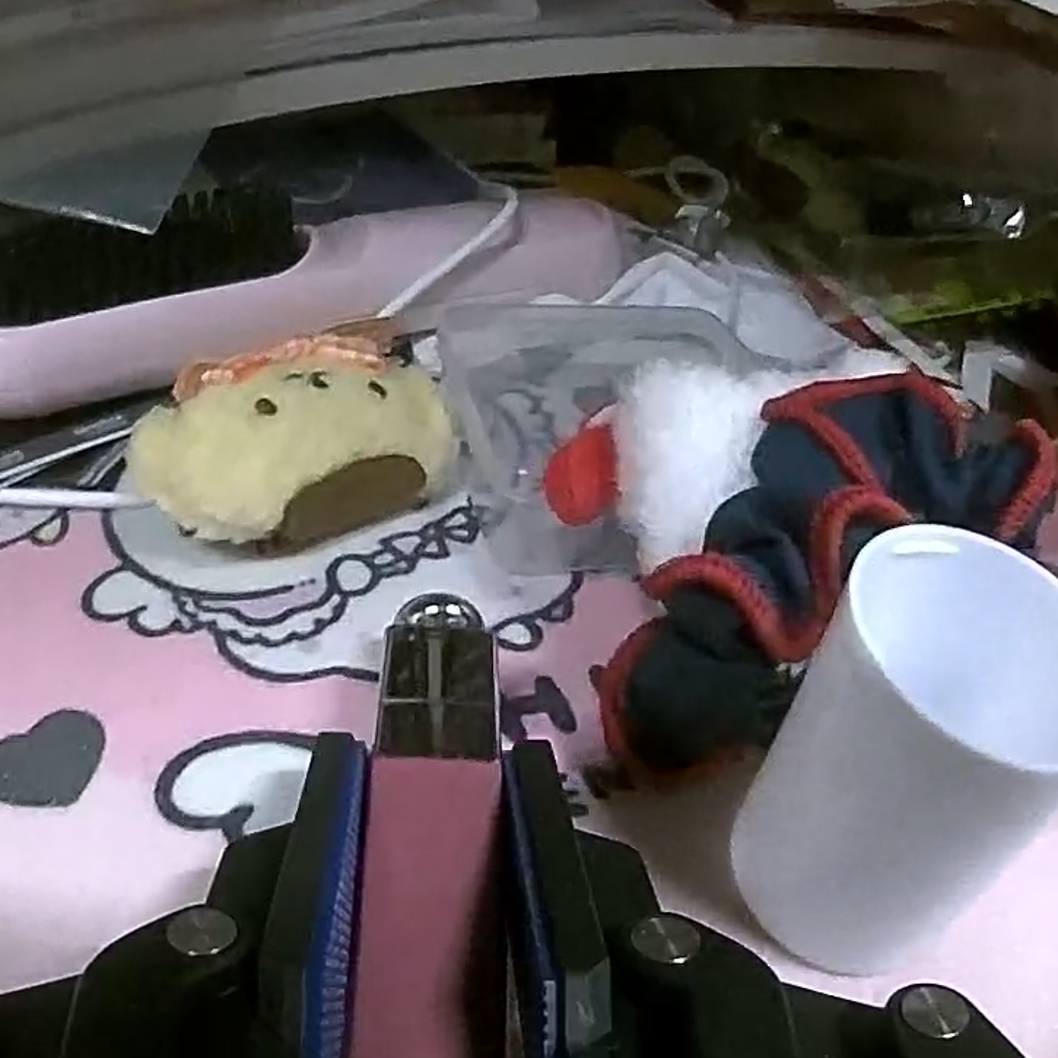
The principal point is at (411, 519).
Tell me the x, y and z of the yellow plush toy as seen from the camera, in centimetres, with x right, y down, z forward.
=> (-2.4, -1.6, 16.2)
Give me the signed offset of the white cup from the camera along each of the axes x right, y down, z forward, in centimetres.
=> (5.6, 2.9, 8.4)
